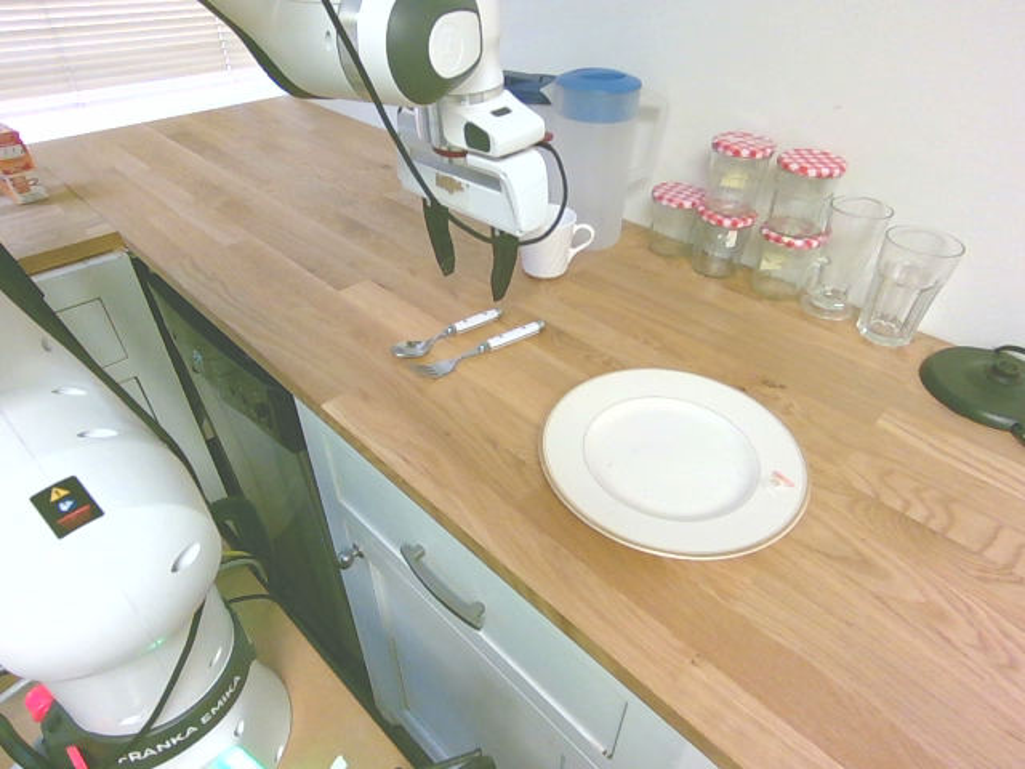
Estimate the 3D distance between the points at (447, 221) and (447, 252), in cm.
3.7
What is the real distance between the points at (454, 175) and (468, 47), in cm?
15.4
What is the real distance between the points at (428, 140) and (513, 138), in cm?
9.1
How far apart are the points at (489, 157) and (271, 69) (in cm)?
19.4
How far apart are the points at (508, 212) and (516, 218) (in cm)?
1.3
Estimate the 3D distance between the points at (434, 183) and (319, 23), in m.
0.21
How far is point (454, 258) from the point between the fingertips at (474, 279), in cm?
4.2
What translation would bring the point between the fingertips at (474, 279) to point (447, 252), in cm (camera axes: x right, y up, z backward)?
-3.2, 3.3, -0.6
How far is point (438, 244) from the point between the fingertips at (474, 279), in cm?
5.9
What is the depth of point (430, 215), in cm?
71.9
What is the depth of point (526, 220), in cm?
60.5
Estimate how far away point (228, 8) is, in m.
0.45
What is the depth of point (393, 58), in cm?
46.6
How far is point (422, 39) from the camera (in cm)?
46.1
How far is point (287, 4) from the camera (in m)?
0.48
